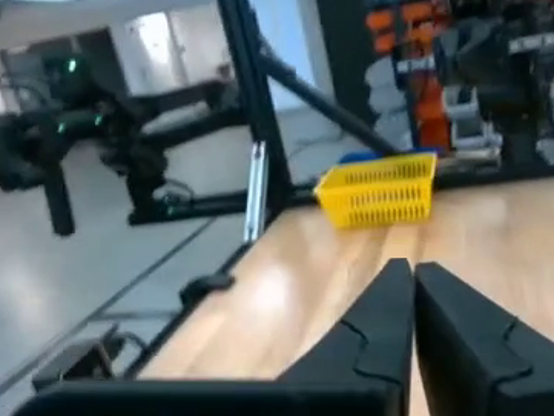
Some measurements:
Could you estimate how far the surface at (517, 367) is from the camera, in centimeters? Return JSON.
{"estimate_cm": 5.8}

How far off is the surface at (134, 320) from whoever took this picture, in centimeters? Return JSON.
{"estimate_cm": 234.1}

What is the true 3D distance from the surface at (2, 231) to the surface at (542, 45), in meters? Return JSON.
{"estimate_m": 4.272}

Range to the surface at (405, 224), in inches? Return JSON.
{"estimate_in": 23.8}

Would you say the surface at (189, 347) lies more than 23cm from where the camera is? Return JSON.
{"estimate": true}

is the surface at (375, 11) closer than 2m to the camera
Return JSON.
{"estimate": false}

